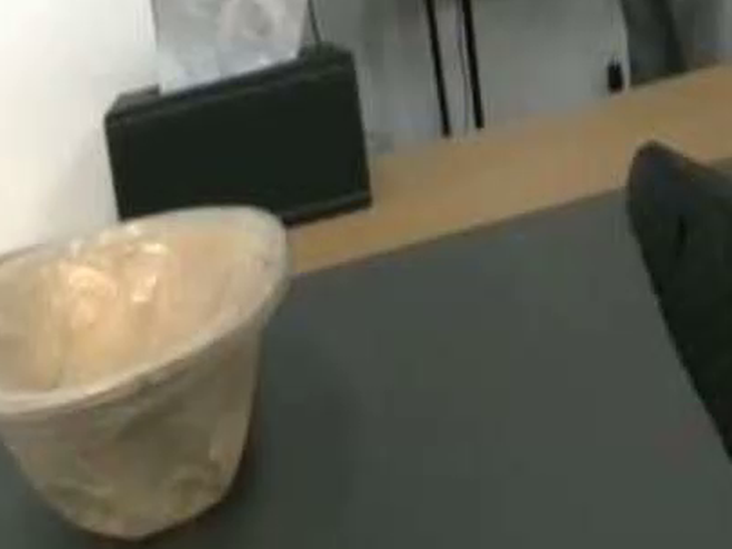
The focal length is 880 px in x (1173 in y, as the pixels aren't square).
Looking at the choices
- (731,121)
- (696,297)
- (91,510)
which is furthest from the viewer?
(731,121)

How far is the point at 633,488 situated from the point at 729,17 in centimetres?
106.0

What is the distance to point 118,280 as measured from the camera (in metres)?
0.44

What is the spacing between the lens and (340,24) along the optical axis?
3.04 metres

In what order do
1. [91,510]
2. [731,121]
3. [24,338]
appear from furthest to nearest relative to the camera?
1. [731,121]
2. [24,338]
3. [91,510]

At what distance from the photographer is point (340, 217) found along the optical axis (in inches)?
26.73

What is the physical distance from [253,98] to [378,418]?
313mm

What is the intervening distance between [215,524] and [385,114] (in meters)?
2.83

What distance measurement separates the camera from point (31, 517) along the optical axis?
369 millimetres

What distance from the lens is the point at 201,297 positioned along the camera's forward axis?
41.9 centimetres

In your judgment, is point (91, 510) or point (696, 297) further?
point (91, 510)

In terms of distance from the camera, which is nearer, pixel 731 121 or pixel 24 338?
pixel 24 338

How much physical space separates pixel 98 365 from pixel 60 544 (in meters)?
0.08

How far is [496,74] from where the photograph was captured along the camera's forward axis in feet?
9.95

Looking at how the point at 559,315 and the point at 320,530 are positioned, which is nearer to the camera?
the point at 320,530

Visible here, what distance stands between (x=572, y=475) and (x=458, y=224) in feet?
0.91

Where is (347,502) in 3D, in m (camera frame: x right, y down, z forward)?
(-0.008, 0.065, 0.348)

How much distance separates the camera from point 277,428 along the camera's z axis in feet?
1.32

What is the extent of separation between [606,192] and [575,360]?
20.8 centimetres

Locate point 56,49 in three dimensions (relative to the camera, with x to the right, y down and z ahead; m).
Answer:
(-0.289, -0.159, 0.784)

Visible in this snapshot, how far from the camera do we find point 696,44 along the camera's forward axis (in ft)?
4.28

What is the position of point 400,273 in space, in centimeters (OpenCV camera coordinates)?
(1.9, -0.2, 54.7)

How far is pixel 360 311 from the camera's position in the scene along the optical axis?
1.663 ft
